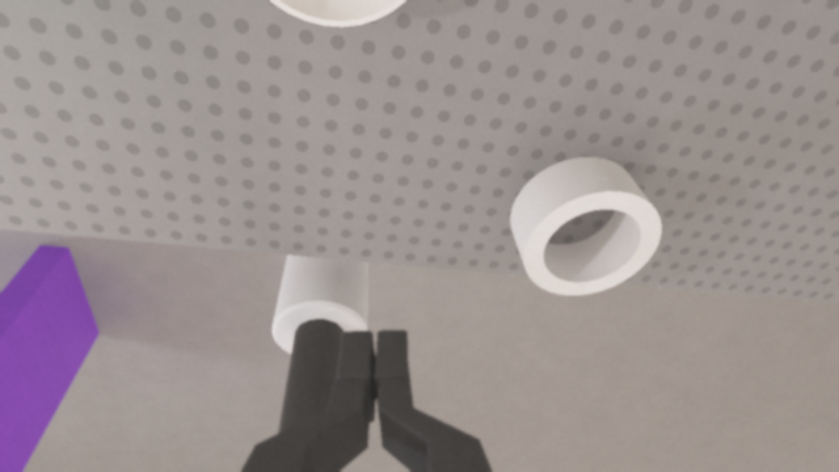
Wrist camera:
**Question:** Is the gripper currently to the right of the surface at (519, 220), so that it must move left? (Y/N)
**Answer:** N

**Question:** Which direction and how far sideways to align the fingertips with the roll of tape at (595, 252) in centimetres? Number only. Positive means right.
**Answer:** 17.1

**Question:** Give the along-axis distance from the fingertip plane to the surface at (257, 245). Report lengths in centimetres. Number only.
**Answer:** 23.8

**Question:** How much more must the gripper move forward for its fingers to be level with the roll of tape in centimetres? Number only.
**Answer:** 23.3

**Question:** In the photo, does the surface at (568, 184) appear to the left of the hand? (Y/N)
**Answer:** N

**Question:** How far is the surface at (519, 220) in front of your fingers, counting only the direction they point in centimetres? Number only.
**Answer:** 22.5

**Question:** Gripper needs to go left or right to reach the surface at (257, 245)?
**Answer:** left

